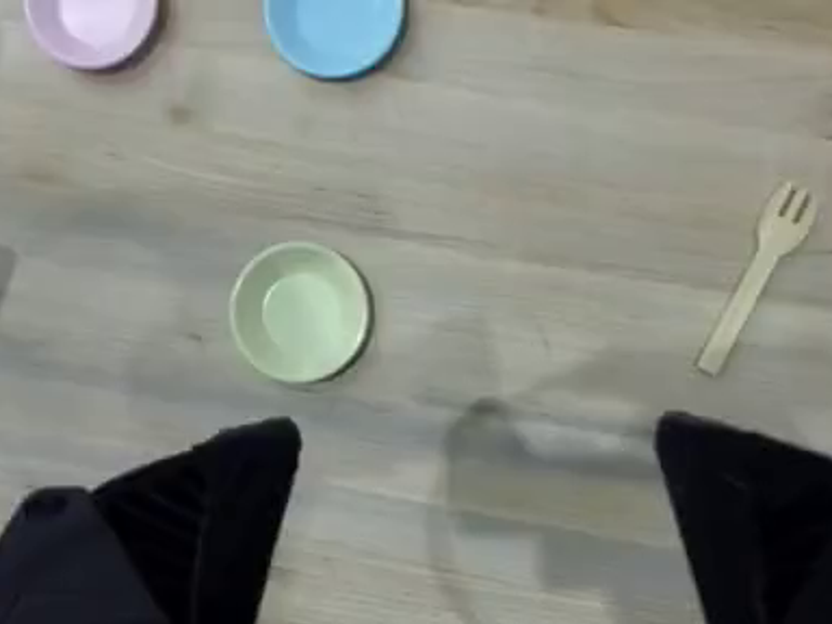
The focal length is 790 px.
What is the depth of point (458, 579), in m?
0.45
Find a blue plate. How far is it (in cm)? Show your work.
Location: (334, 35)
Edge pixels: (271, 40), (397, 40)
Size in the image = 397 - 271 = 126 px
Physical size ~ 7.2 cm
Distance = focal length * physical size / size in the image = 790 * 7.2 / 126 = 45.1 cm
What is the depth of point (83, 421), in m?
0.46
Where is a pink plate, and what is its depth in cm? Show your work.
Location: (94, 33)
Edge pixels: (33, 34), (150, 34)
Size in the image = 150 - 33 = 117 px
Physical size ~ 7.0 cm
Distance = focal length * physical size / size in the image = 790 * 7.0 / 117 = 47.3 cm
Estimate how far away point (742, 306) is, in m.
0.43
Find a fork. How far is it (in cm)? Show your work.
Location: (791, 209)
Edge pixels: (710, 373), (803, 189)
Size in the image = sqrt((803 - 710)**2 + (373 - 189)**2) = 206 px
Physical size ~ 11.2 cm
Distance = focal length * physical size / size in the image = 790 * 11.2 / 206 = 43.0 cm
